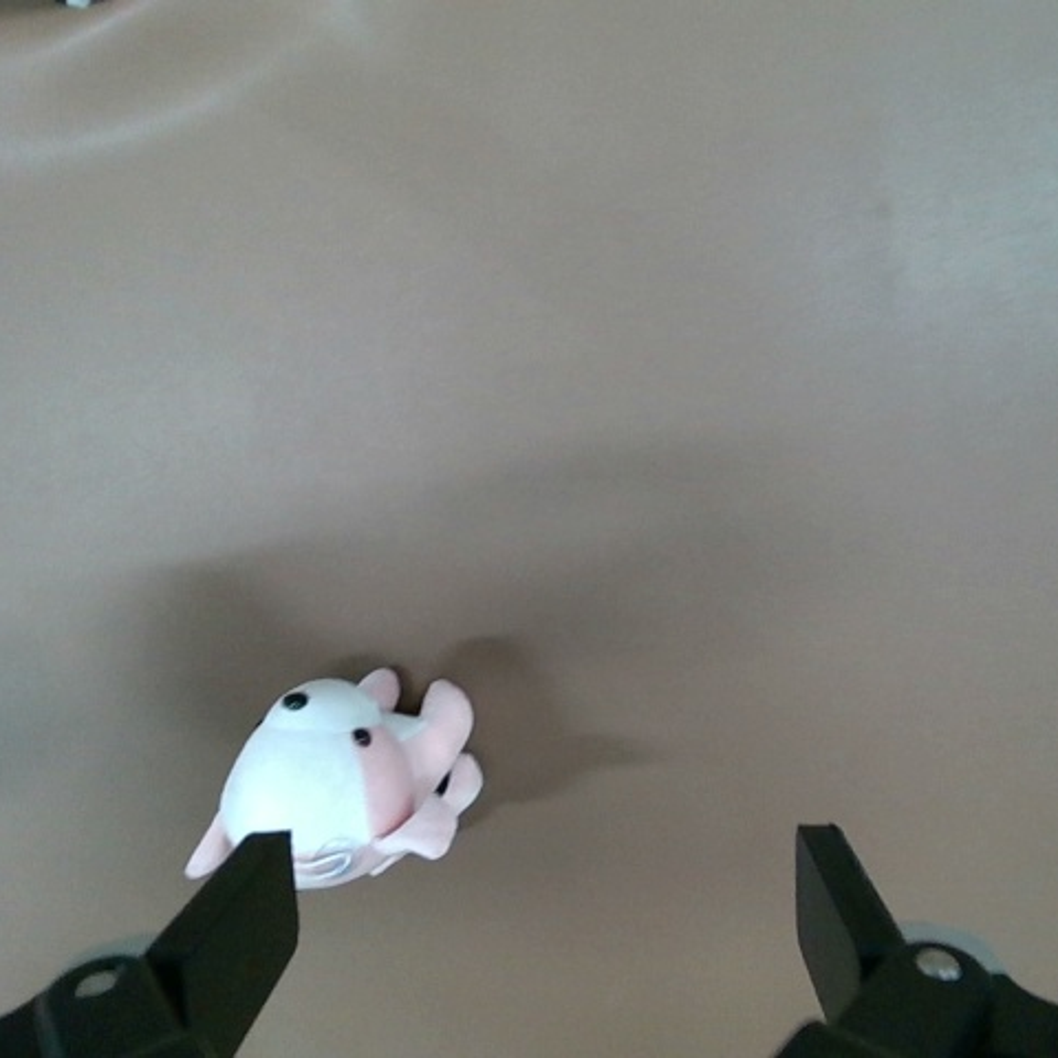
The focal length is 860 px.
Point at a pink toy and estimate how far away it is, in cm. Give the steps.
Location: (369, 783)
Edge pixels: (312, 681), (343, 881)
Apparent size = √((343 - 312)² + (881 - 681)²) = 202 px
Real size ≈ 10.9 cm
Distance = focal length × real size / apparent size = 860 × 10.9 / 202 = 46.4 cm
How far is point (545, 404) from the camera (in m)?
0.539
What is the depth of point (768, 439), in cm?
51.6
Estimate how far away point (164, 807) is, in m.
0.666
